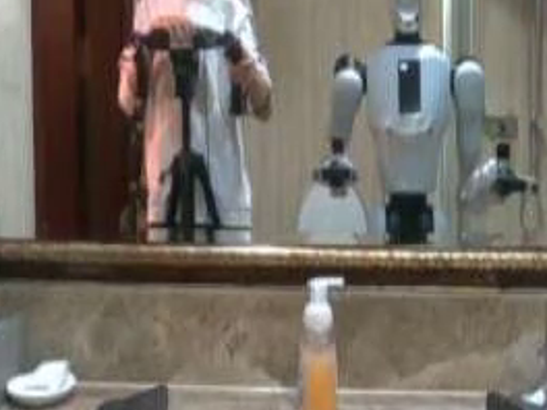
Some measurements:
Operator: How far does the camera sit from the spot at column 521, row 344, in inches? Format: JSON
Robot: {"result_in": 41.7}
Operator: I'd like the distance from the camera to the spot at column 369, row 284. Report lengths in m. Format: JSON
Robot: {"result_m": 1.062}
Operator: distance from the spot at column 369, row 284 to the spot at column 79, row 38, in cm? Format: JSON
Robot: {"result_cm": 154.7}
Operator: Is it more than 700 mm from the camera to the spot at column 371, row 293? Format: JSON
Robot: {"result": true}
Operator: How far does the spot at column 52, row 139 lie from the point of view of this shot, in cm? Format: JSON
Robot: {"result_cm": 229.7}
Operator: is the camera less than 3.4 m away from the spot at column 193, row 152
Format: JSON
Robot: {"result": true}
